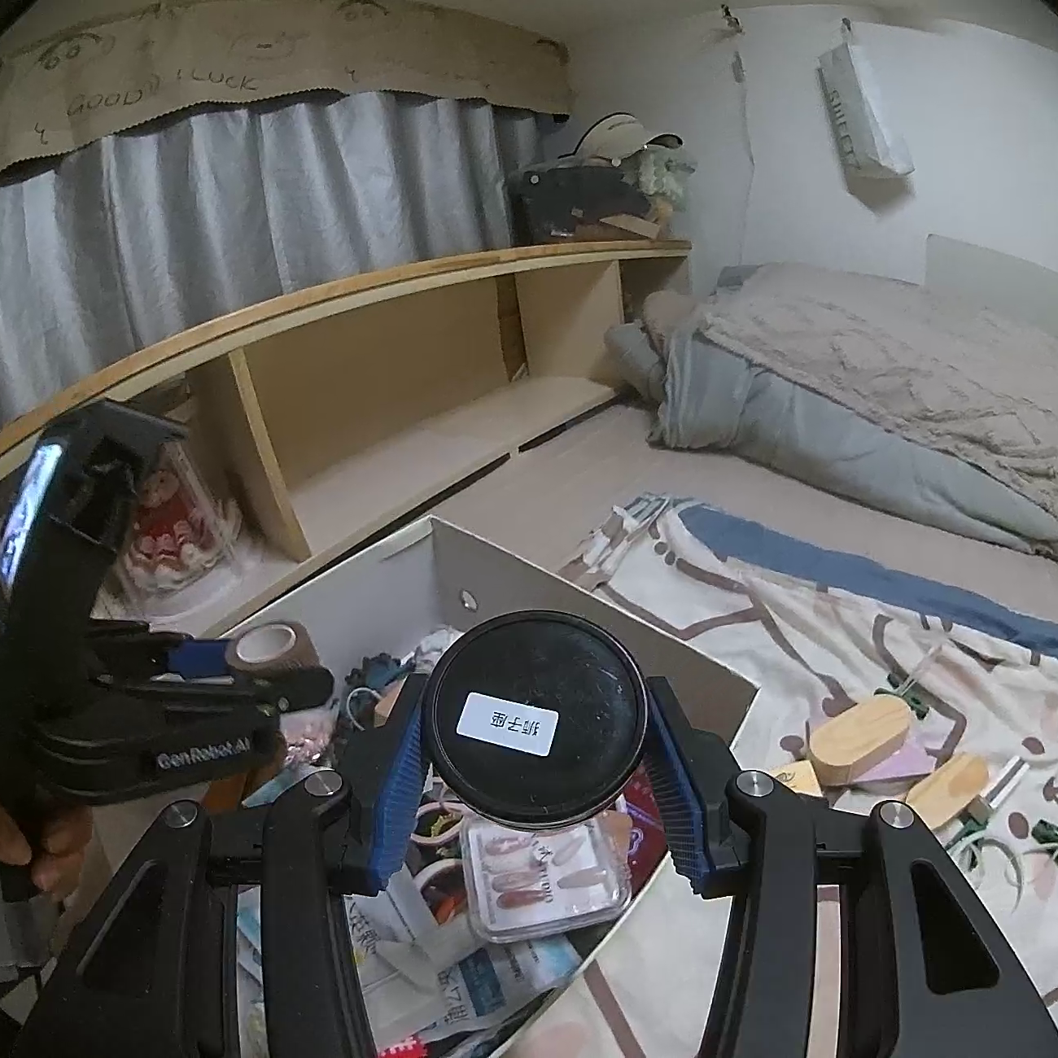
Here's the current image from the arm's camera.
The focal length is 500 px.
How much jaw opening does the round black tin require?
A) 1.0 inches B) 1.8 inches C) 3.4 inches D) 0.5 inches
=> B
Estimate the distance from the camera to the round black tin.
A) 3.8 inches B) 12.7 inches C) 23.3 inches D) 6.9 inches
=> A
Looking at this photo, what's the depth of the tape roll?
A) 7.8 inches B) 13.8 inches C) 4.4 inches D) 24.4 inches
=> A
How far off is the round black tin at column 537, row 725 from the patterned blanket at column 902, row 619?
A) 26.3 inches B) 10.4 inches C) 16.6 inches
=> C
